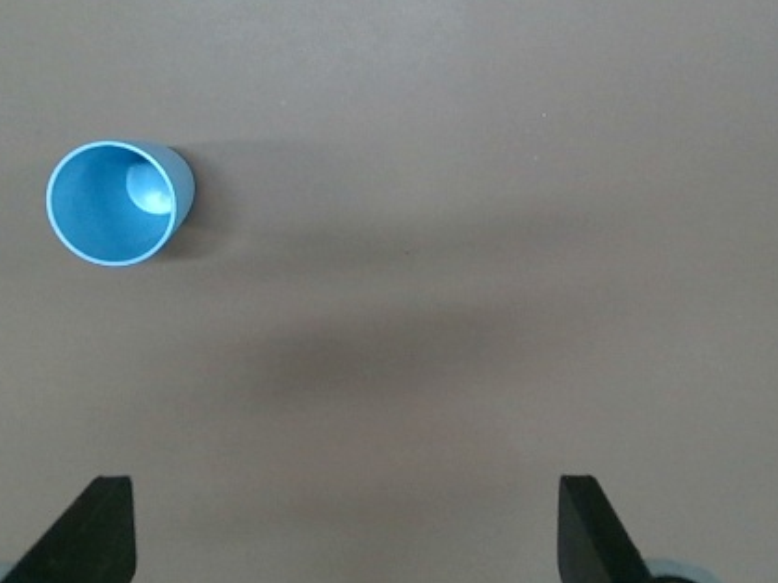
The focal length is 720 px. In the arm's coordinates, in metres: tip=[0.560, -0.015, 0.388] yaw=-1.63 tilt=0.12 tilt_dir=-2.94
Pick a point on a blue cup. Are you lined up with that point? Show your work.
Blue cup: pixel (117, 194)
Spot straight below the gripper: (364, 197)
Gap right in the picture ~ -0.178 m
Gap up in the picture ~ 0.011 m
Picture right, in the arm's axes = (cos(yaw), sin(yaw)) = (cos(-1.63), sin(-1.63)) = (-0.059, -0.998)
Picture up, in the arm's axes = (-sin(yaw), cos(yaw)) = (0.998, -0.059)
Move = gap right * picture right + gap up * picture up = -0.178 * (-0.059, -0.998) + 0.011 * (0.998, -0.059) = (0.021, 0.177) m
New position = tip + move = (0.560, -0.015) + (0.021, 0.177) = (0.581, 0.162) m
Length of the move = sqrt(0.021**2 + 0.177**2) = 0.178 m
Lined up (within 0.02 m)? 0.178 >= 0.02, so no
